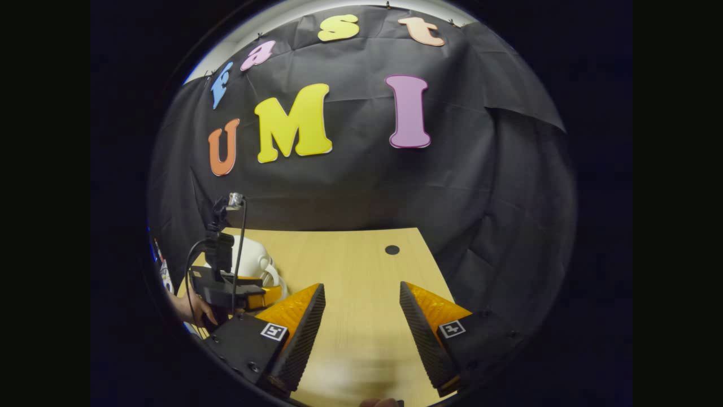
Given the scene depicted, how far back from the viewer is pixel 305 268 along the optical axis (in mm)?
609

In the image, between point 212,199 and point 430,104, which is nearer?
point 430,104

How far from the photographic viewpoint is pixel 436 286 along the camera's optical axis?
1.663 feet

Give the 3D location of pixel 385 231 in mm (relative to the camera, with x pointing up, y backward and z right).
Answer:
(-54, -809, 107)

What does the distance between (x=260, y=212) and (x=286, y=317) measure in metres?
0.830

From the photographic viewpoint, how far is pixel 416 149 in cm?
63.8

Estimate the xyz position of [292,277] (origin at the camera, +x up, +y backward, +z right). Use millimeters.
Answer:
(-219, -566, -230)

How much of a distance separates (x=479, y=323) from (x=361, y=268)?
1.816 feet

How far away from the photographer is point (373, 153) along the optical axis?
2.110 ft

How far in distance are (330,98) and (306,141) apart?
208mm

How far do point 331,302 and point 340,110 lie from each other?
0.717 metres

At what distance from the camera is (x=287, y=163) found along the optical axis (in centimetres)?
66.2

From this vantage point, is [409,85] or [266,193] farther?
[266,193]

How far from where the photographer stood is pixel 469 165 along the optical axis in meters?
0.667

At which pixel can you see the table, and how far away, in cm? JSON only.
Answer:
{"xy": [350, 254], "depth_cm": 67.6}

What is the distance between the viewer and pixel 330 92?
0.519m

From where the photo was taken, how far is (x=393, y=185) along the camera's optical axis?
0.711 metres

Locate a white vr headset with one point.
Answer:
[251, 257]
